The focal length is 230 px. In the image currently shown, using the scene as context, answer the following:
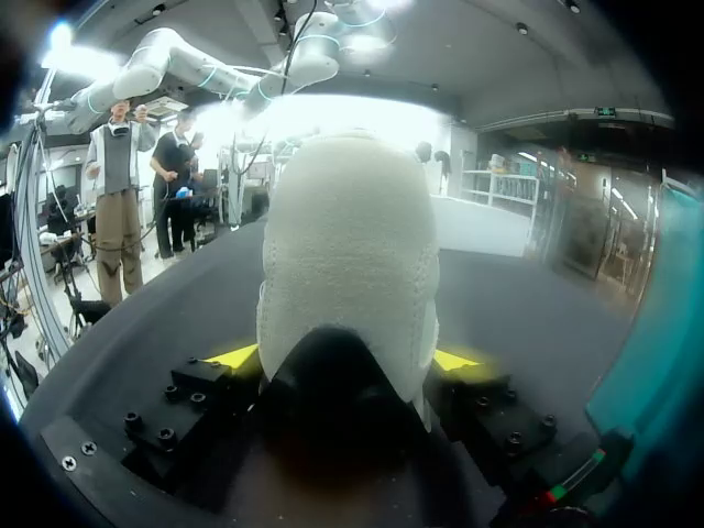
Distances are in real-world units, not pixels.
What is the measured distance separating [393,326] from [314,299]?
27 mm

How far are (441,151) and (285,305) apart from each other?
5.047 meters

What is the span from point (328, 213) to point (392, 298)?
0.033m

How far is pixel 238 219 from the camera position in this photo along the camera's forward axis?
6.412 ft

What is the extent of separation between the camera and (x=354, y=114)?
12.068 ft

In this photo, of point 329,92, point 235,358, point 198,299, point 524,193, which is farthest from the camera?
point 329,92

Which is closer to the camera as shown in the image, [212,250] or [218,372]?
[218,372]

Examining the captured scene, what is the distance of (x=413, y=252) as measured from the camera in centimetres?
7.2

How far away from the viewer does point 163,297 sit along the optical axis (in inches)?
7.31

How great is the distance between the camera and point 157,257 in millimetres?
2142

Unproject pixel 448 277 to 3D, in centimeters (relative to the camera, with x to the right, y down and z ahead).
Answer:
(13.8, 1.4, 28.9)

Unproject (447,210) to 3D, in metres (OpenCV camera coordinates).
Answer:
(0.194, -0.107, 0.401)

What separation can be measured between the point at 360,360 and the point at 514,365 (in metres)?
0.147

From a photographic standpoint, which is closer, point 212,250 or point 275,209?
point 275,209

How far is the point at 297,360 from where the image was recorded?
0.066m

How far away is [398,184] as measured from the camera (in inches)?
2.71

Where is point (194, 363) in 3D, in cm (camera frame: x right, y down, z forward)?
(-5.8, 3.7, 7.0)

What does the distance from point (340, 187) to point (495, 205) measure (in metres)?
4.358

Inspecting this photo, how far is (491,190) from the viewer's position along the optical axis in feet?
11.009

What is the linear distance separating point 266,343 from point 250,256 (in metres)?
0.266

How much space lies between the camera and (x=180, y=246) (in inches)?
87.44

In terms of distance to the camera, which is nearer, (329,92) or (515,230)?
(515,230)

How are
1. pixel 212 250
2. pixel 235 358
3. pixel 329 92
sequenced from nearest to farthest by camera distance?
pixel 235 358 → pixel 212 250 → pixel 329 92
